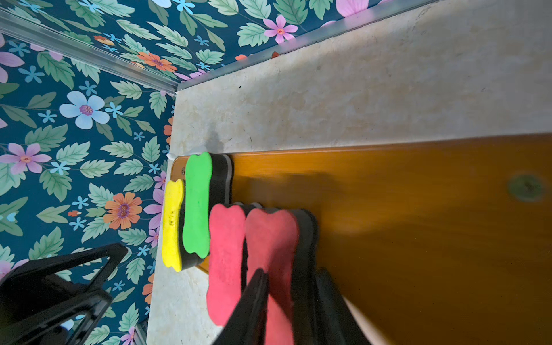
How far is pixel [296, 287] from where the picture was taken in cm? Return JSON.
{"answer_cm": 8.9}
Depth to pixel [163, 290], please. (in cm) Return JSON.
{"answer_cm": 53.4}
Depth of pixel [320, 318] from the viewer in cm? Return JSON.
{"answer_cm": 7.6}
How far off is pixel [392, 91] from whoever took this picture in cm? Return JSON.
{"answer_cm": 22.1}
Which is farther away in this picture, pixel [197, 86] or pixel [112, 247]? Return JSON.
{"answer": "pixel [197, 86]"}
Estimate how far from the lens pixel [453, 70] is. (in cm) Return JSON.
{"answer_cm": 18.9}
